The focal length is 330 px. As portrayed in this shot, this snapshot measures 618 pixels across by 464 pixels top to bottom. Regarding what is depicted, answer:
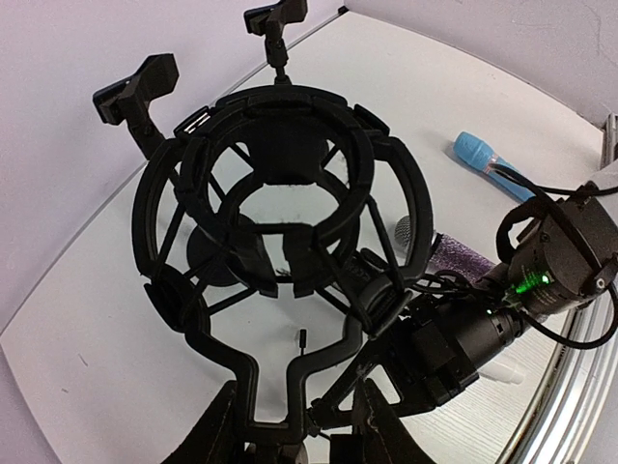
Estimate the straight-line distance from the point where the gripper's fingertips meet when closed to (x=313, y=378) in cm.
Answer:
29.5

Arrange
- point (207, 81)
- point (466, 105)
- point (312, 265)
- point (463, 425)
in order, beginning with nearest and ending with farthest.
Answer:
point (312, 265) → point (463, 425) → point (466, 105) → point (207, 81)

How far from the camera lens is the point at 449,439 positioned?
0.995 feet

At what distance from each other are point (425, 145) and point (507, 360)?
0.349 metres

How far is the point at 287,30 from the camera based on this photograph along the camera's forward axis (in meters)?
0.668

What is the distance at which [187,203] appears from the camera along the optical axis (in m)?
0.091

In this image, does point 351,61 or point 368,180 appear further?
point 351,61

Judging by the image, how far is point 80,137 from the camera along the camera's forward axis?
43.7 cm

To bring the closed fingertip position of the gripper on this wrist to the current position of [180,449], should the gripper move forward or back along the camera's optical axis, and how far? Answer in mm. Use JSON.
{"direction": "back", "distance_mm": 37}

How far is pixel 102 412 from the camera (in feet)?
1.151

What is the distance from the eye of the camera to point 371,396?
0.080m

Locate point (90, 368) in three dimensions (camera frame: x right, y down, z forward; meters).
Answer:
(-0.306, 0.208, 0.382)

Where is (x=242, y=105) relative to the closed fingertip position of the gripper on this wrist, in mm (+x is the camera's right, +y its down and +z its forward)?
(-19, -94, 14)

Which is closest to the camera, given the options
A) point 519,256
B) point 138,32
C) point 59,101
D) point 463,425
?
point 519,256

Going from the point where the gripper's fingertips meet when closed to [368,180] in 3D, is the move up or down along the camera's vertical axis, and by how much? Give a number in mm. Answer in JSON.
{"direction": "up", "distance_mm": 67}

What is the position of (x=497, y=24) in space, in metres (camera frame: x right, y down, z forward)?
(0.441, -0.449, 0.546)

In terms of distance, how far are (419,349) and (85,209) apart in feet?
1.888

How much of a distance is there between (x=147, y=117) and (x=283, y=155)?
0.172 metres

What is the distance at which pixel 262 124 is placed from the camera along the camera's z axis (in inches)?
4.40

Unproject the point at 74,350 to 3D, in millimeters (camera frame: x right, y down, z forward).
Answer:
(-343, 189, 396)

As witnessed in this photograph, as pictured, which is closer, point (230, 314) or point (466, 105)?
point (230, 314)

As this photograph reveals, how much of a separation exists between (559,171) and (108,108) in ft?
2.151

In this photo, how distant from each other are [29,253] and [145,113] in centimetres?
43.7

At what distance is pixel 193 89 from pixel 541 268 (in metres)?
0.620

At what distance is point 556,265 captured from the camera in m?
0.135

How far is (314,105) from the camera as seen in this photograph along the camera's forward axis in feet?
0.358
